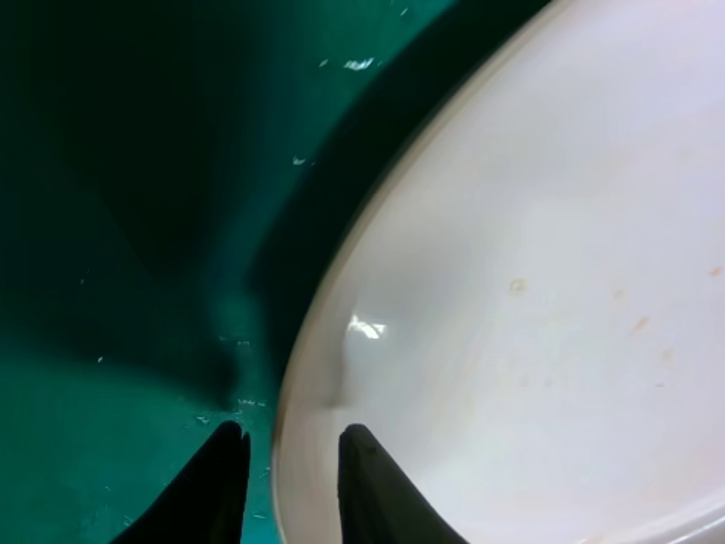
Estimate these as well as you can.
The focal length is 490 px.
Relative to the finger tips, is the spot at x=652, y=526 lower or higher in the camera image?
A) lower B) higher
A)
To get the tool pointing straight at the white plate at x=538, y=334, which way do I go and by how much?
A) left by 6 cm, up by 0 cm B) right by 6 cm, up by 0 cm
B)
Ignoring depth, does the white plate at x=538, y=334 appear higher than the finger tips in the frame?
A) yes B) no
A)
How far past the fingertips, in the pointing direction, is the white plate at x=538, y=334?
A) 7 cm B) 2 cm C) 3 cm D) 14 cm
C)
